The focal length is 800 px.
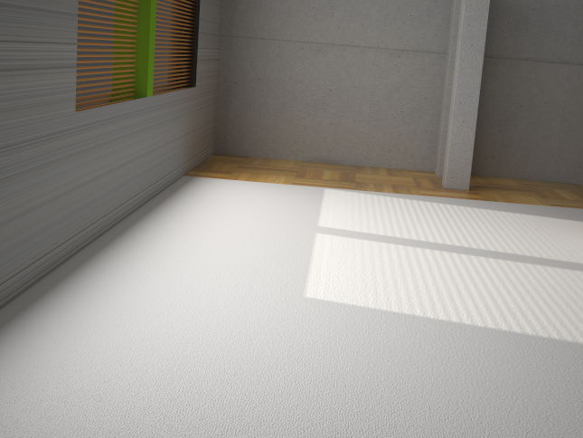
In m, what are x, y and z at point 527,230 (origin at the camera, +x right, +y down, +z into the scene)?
(1.51, 0.07, 5.04)

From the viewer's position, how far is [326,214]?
16.7 ft

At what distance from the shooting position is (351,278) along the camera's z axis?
12.1 ft

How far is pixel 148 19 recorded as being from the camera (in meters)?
4.72

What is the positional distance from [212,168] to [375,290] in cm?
333

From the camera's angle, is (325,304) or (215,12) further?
(215,12)

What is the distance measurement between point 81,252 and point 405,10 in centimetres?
436

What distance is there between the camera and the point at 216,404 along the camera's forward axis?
2318 millimetres

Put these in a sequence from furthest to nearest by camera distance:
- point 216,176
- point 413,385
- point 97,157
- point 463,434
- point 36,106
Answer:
point 216,176
point 97,157
point 36,106
point 413,385
point 463,434

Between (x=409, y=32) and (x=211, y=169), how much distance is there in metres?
2.23

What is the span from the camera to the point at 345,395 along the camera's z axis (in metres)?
2.44

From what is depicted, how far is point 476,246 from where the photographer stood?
14.8 feet

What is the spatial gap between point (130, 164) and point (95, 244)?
0.75 meters

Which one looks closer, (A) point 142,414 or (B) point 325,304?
(A) point 142,414

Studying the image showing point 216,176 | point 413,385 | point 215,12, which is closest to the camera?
point 413,385

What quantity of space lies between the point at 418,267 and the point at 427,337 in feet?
3.31

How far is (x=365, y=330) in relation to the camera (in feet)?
9.87

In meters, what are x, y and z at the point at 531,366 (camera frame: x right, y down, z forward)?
(0.83, 0.51, 2.76)

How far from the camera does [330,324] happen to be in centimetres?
305

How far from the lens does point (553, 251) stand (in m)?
4.52

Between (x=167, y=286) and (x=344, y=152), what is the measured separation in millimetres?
4247

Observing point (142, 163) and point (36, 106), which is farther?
point (142, 163)

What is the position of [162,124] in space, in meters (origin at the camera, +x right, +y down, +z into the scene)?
(-0.85, -0.62, 5.28)
